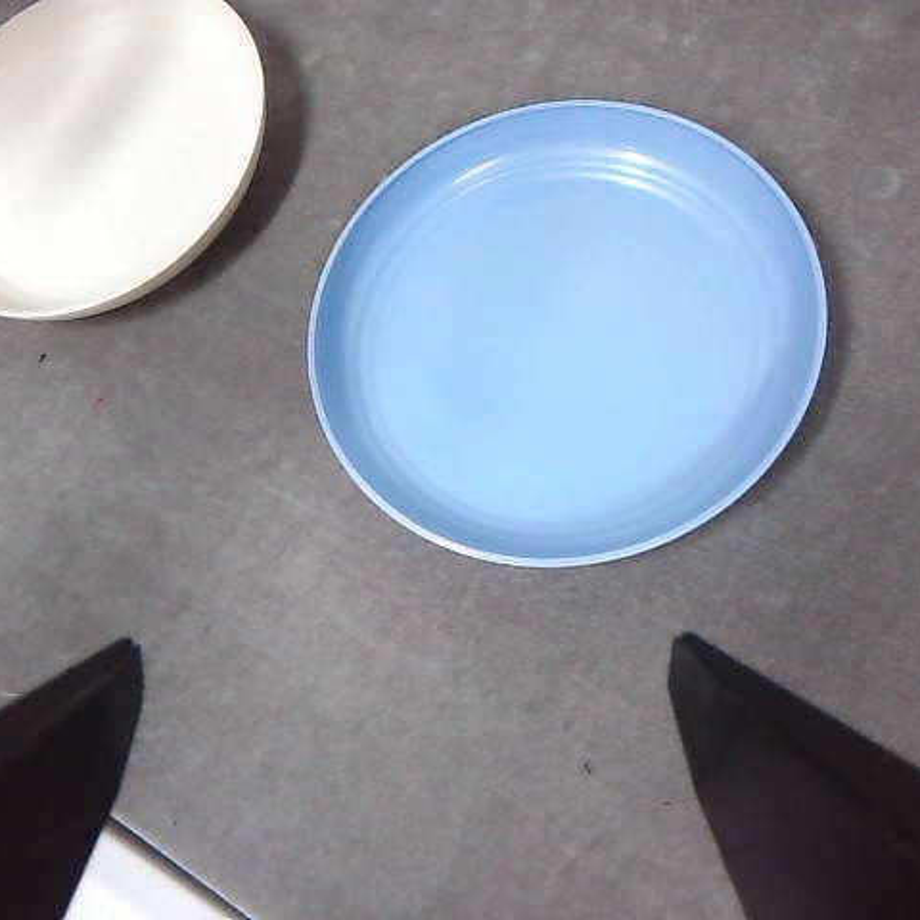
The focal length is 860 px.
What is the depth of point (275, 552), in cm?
36.6
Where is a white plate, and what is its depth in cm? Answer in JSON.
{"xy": [83, 154], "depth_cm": 44.7}
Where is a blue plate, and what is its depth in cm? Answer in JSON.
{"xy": [566, 326], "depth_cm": 35.9}
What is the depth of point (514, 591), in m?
0.34
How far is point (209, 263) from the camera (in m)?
0.42
